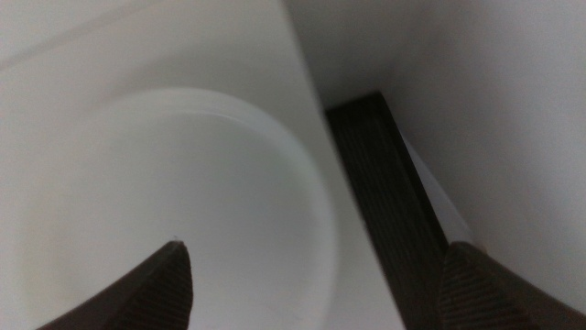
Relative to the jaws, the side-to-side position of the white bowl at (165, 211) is 8.8 cm left.
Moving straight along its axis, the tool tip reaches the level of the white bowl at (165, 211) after 13.4 cm.
